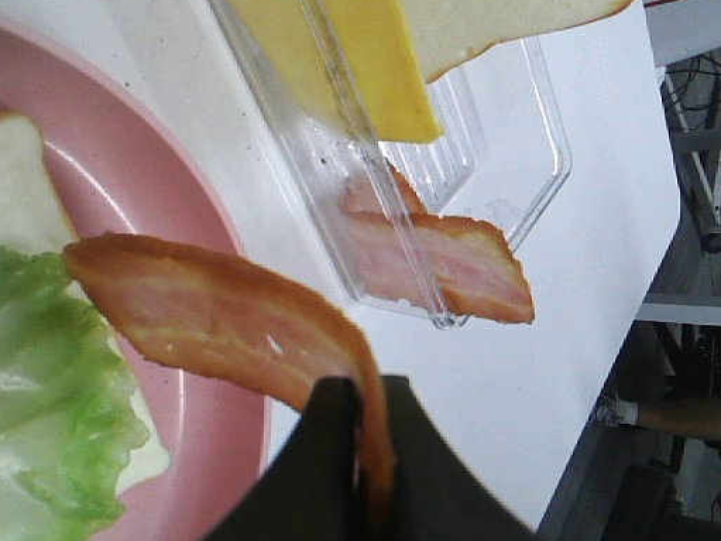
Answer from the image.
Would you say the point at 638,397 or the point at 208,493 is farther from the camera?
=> point at 638,397
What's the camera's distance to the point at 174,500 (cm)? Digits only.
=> 22.4
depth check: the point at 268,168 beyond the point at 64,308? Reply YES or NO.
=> YES
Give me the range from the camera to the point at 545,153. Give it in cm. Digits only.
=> 35.4
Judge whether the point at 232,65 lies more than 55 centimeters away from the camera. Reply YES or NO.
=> NO
